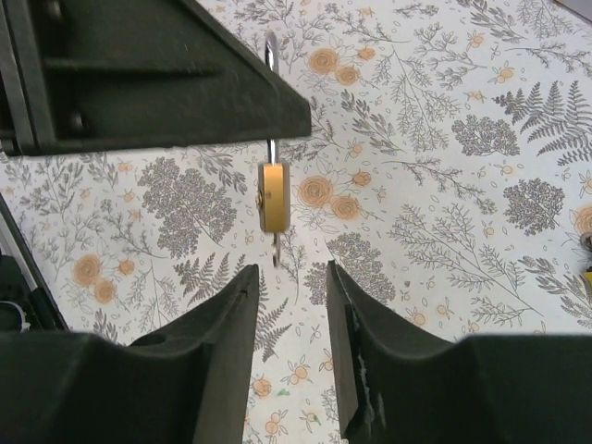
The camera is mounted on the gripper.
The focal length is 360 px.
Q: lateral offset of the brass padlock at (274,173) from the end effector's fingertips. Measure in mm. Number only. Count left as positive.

7

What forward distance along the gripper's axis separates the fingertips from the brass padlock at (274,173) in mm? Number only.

18

